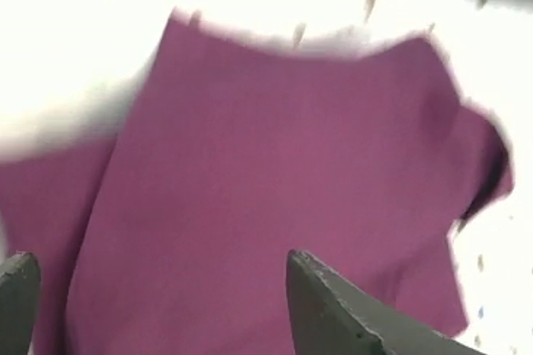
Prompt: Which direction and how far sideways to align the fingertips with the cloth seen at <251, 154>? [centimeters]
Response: Right 3.7 centimeters

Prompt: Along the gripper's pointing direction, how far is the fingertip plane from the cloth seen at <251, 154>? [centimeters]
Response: Roughly 10.9 centimeters

